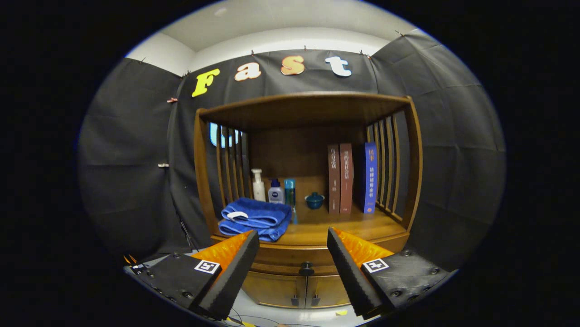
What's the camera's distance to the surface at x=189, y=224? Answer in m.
1.008 meters

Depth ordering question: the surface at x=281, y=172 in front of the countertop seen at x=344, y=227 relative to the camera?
No

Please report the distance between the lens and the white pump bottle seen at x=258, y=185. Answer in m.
0.535 meters

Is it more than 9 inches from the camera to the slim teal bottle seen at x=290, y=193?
Yes

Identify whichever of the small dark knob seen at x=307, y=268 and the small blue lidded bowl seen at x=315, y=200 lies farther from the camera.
The small blue lidded bowl

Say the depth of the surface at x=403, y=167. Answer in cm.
75.8 centimeters

